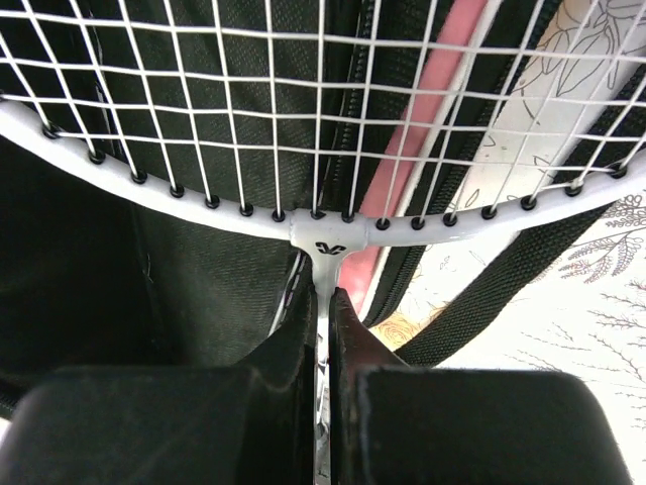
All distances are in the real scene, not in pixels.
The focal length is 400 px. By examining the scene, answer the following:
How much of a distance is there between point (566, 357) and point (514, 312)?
28 millimetres

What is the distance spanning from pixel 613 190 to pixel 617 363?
0.290 ft

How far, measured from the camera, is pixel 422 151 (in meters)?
0.117

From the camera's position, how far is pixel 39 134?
0.099m

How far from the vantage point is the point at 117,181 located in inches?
4.10

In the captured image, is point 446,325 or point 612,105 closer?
point 612,105

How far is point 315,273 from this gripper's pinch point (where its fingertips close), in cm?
2.9

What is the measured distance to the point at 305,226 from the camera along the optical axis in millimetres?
111

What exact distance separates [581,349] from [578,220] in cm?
6.7

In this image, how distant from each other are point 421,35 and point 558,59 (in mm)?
43

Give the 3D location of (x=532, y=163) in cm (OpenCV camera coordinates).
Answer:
(6.7, -2.7, 12.8)

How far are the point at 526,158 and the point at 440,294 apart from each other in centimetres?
8.0

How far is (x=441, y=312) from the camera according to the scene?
0.192m

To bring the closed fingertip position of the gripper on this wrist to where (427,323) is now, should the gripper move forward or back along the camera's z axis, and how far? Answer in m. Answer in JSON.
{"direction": "forward", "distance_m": 0.058}

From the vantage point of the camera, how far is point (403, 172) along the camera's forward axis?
0.405ft

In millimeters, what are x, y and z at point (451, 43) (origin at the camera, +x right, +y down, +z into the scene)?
(30, -49, 95)

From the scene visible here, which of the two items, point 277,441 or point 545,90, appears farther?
point 545,90

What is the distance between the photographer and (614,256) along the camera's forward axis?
129mm

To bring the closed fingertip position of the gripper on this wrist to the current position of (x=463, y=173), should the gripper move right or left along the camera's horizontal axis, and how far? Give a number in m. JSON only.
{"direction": "right", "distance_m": 0.045}

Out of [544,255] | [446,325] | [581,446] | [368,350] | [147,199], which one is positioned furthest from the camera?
[446,325]

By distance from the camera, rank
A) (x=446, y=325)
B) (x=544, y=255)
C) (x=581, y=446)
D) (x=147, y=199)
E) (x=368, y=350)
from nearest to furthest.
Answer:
1. (x=581, y=446)
2. (x=368, y=350)
3. (x=147, y=199)
4. (x=544, y=255)
5. (x=446, y=325)

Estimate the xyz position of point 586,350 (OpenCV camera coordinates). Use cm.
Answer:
(10.5, 4.1, 15.7)

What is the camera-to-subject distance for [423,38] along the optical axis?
0.094 meters

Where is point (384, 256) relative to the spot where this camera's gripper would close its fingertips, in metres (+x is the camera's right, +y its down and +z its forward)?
(0.023, -0.016, 0.000)

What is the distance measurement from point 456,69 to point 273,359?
0.083 meters

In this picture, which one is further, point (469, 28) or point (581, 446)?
point (469, 28)

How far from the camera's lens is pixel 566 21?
0.102m
